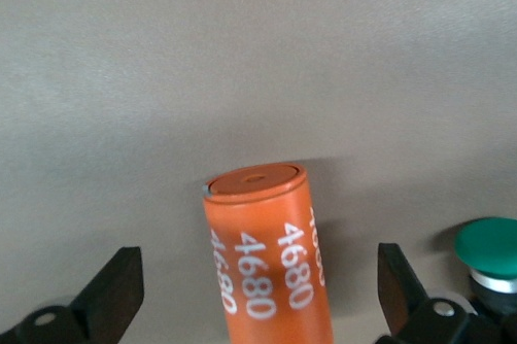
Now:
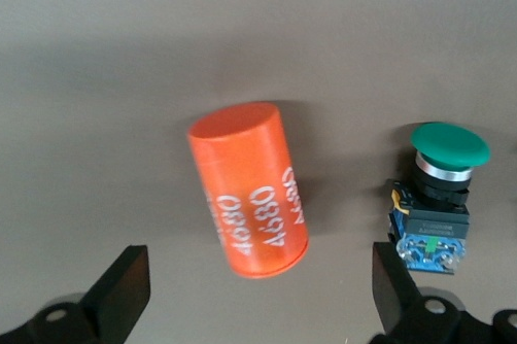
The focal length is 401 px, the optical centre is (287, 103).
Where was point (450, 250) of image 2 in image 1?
out of view
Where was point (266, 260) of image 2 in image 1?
out of view
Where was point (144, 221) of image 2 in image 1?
out of view
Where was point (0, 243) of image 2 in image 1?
out of view
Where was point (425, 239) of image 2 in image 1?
out of view
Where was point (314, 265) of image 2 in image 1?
out of view
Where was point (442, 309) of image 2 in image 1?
on the gripper
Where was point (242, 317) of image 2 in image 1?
out of view
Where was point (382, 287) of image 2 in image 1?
on the gripper
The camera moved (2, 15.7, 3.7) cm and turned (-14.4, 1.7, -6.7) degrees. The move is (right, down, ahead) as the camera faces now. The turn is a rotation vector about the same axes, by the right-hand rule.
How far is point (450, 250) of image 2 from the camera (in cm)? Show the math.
Match in image 1: out of view, so can't triangulate
Depth ≈ 21.3 cm
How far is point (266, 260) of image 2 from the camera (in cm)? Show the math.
Match in image 1: out of view, so can't triangulate
Depth ≈ 20.0 cm
